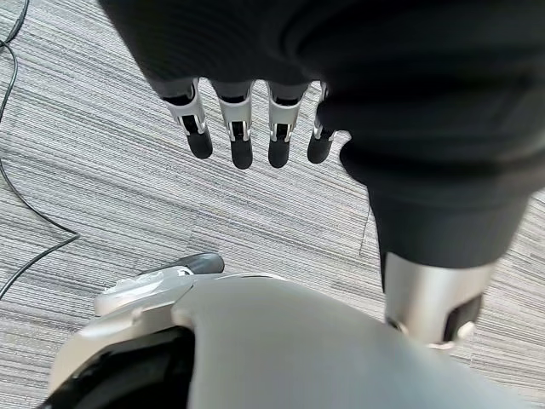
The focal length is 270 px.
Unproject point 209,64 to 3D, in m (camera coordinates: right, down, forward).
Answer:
(-0.021, -0.049, 0.084)

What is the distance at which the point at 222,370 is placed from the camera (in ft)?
0.233

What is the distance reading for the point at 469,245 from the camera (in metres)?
0.067

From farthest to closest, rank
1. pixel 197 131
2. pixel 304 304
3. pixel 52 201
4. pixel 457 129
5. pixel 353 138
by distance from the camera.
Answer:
pixel 52 201
pixel 197 131
pixel 304 304
pixel 353 138
pixel 457 129

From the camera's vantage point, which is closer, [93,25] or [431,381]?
[431,381]

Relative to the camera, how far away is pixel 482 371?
74.1 centimetres

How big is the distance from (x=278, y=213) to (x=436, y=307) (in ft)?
1.638

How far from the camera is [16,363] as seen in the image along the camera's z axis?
0.455 metres

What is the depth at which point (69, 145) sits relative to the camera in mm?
481

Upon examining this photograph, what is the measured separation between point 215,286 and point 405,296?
0.076 meters

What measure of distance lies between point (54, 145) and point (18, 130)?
2.34 inches

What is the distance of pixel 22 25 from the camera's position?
45.8cm

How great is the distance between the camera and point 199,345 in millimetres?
83

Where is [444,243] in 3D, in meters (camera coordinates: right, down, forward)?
(0.043, 0.006, 0.068)

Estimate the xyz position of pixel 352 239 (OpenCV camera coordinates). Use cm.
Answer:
(17.8, 4.6, 63.2)

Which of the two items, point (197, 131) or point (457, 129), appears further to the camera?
point (197, 131)

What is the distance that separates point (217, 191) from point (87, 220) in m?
0.239

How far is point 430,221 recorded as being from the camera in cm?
6.6

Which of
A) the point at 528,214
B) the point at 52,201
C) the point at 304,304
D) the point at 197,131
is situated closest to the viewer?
the point at 304,304

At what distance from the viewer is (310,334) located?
0.274 feet

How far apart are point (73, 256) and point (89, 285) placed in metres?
0.060

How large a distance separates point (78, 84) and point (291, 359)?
619 millimetres

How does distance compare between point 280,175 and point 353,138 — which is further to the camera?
point 280,175
